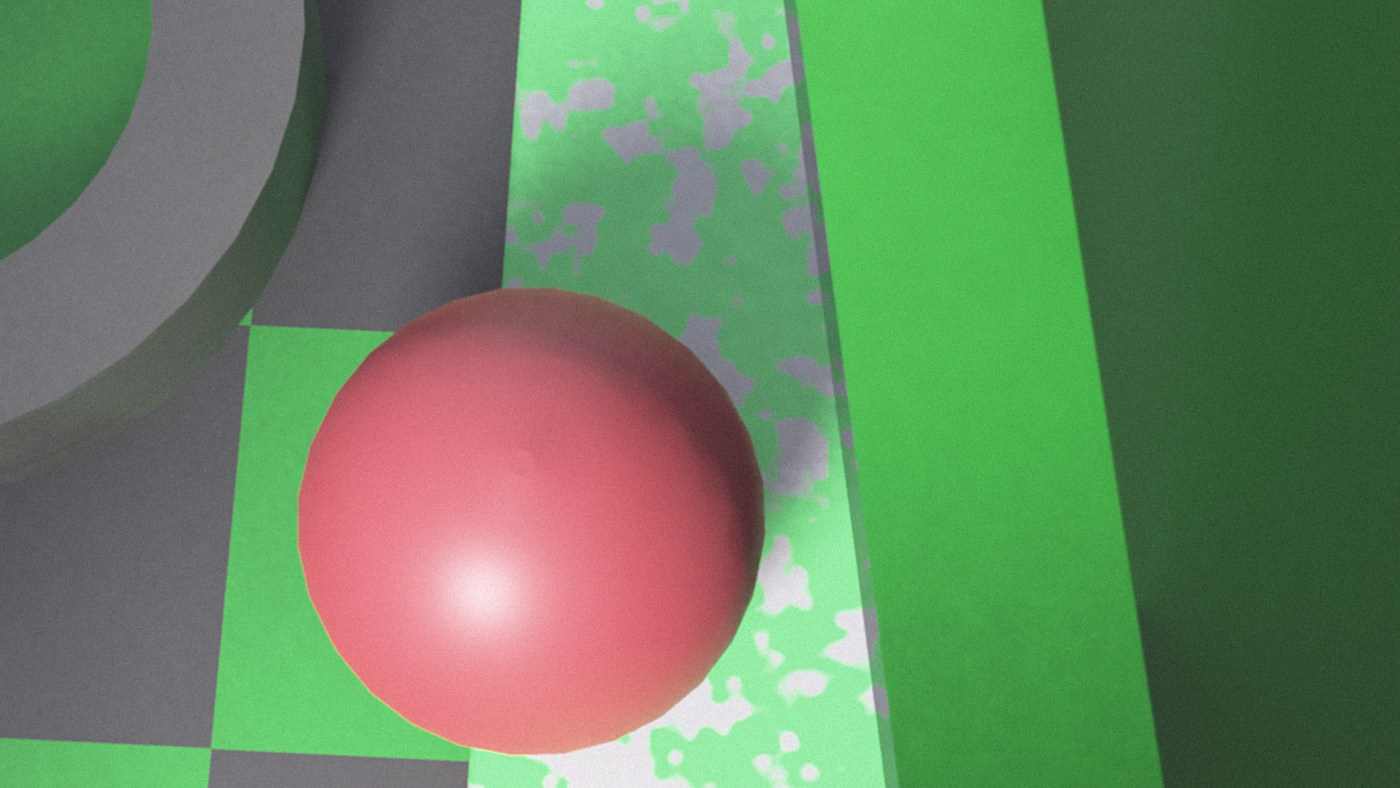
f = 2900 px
Operator: Where along the depth axis is the ball at (531, 521), counting from the camera, in mm? Number only.
Robot: 325
Operator: Is the spot at pixel (775, 495) or is the spot at pixel (557, 385) the farther one from the camera?
Robot: spot at pixel (775, 495)
Operator: Estimate how far the ball at (531, 521) lies from the spot at pixel (24, 485) in the physical scene. [mm] Number only.
Robot: 91
Operator: Find the depth of the spot at pixel (24, 485). [mm] Number only.
Robot: 383
Operator: distance the spot at pixel (557, 385) and the spot at pixel (162, 208)
[mm] Number only.
Robot: 68
Operator: Please give distance of the spot at pixel (335, 718) from the spot at pixel (775, 495). [mm] Number only.
Robot: 65
Operator: Does the spot at pixel (133, 672) lie beyond 190 mm of the camera?
Robot: yes
Operator: Give me the depth of the spot at pixel (162, 208). [mm] Number only.
Robot: 369
